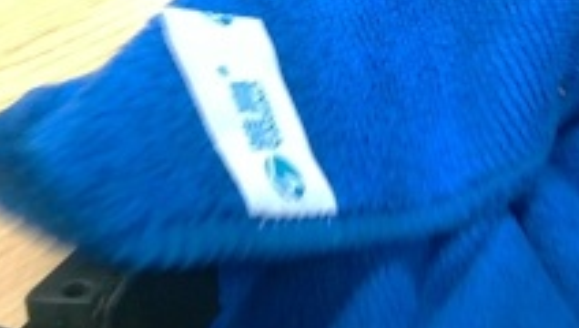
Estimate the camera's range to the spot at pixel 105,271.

Somewhere near 2.9 in.

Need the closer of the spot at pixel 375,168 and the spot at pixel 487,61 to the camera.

Pretty sure it's the spot at pixel 375,168.

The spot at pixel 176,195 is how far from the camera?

3.1 in.

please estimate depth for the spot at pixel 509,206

Roughly 4.5 in from the viewpoint.

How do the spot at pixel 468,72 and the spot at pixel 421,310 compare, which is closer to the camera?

That would be the spot at pixel 421,310.

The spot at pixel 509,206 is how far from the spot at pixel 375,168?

Estimated: 1.4 in.

